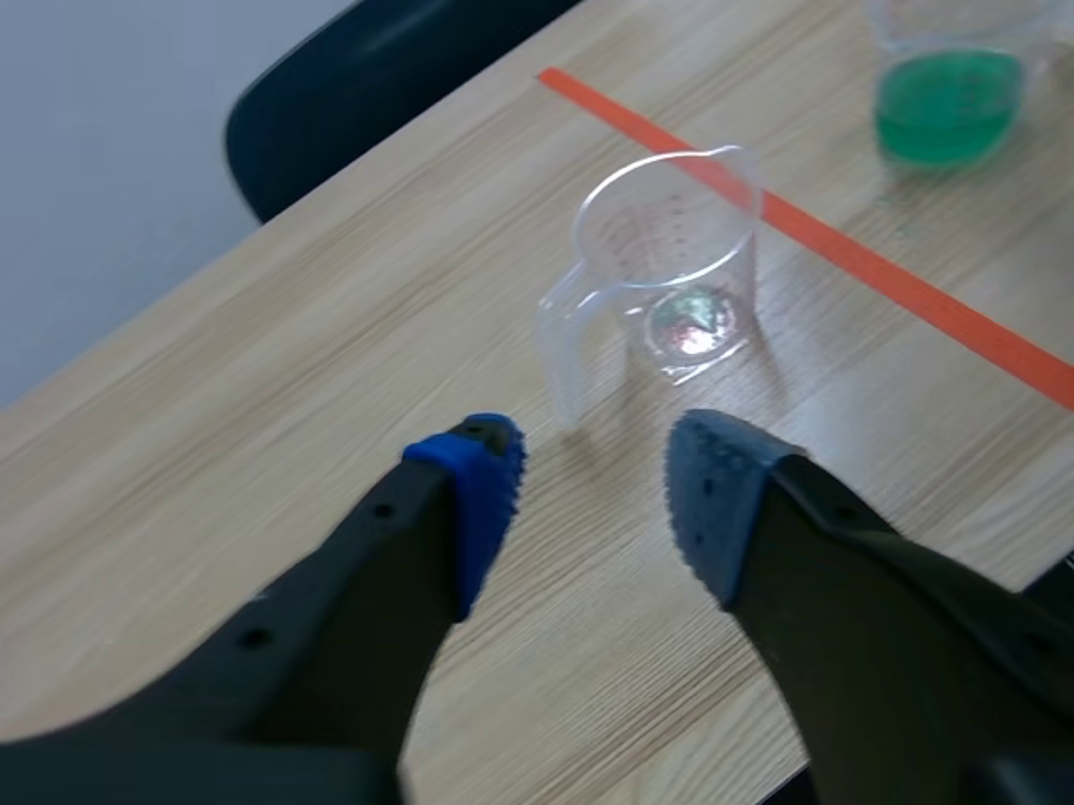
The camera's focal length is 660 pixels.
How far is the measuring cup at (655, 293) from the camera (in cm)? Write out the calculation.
Physical size ≈ 11.8 cm
Edges: (607, 178), (690, 375)
Size in pixels = √((690 - 607)² + (375 - 178)²) = 214 px
Distance = focal length × physical size / size in pixels = 660 × 11.8 / 214 = 36.4 cm
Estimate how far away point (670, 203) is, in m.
0.364
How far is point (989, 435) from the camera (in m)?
0.301
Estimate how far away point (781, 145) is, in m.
0.441
